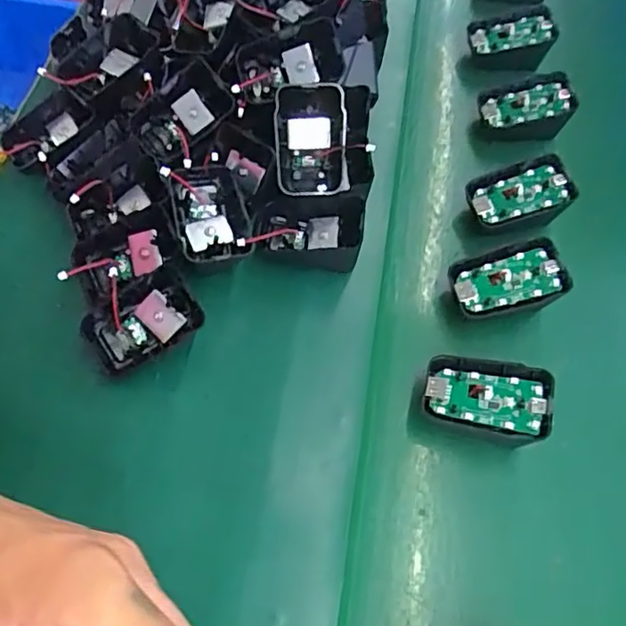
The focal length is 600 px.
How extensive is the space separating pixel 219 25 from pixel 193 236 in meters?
0.165

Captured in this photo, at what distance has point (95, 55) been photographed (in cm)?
42.2

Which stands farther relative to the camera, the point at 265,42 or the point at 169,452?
the point at 265,42

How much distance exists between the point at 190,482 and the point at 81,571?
0.467ft

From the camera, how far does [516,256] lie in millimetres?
398

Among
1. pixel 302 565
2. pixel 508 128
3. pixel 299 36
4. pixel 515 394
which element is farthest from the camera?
pixel 508 128

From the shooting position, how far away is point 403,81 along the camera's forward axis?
0.490 meters

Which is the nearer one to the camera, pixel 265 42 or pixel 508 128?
pixel 265 42

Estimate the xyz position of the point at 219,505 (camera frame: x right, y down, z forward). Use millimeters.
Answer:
(-50, 103, 323)

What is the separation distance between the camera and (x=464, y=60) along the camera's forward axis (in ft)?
1.730

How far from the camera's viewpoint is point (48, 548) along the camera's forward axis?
0.622ft

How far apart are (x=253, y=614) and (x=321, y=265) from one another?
0.206 meters

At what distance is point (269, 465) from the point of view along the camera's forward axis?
33.2cm

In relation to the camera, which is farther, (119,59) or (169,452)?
(119,59)

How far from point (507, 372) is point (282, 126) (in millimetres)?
207

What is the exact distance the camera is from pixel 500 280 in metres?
0.394

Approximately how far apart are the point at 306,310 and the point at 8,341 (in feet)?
0.595

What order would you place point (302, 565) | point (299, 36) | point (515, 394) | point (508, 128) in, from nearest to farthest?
point (302, 565), point (515, 394), point (299, 36), point (508, 128)

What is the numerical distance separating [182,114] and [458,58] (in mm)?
266

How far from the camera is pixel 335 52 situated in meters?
0.389

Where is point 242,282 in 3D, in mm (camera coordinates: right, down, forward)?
(-46, -20, 386)

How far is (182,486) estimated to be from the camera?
0.325m

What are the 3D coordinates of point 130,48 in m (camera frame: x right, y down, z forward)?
(-0.127, -0.183, 0.403)
